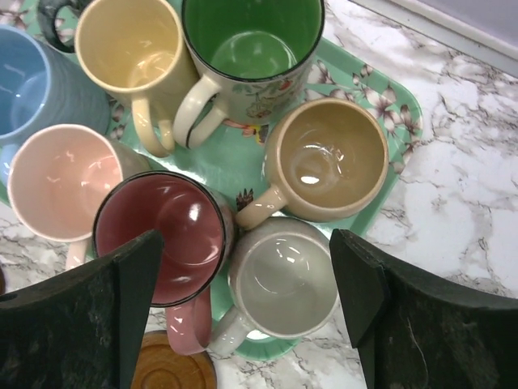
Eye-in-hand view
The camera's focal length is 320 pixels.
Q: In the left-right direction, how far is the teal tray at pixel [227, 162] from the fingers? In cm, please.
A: Maybe 2.4 cm left.
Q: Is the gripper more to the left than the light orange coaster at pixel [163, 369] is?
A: No
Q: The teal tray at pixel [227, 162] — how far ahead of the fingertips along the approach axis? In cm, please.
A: The teal tray at pixel [227, 162] is 15.2 cm ahead.
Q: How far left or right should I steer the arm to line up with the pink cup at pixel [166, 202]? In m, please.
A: 0.080 m left.
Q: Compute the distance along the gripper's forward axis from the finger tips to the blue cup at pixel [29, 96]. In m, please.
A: 0.181 m.
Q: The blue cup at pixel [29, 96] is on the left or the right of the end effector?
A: I'm going with left.
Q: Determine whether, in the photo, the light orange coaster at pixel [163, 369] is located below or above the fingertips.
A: In the photo, the light orange coaster at pixel [163, 369] is below the fingertips.
